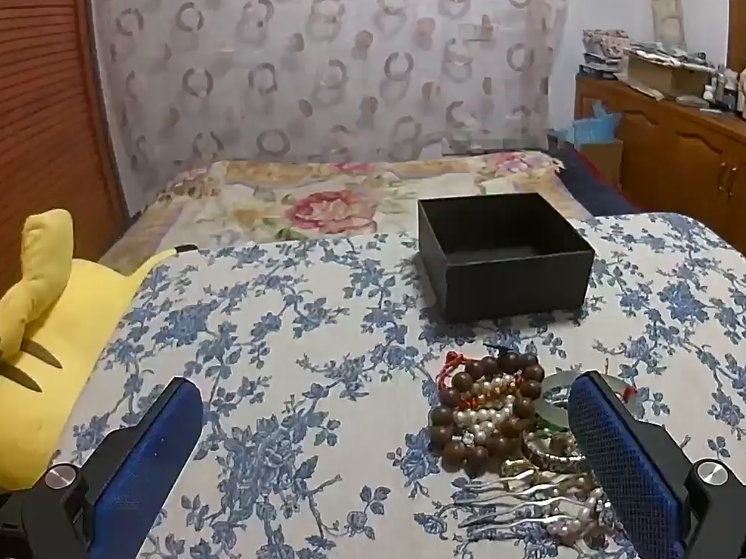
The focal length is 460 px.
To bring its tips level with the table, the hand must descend 5.5 inches.
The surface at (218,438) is 0.0 inches above the table.
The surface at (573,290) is 0.8 inches above the table.
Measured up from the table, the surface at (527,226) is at 0.9 inches.
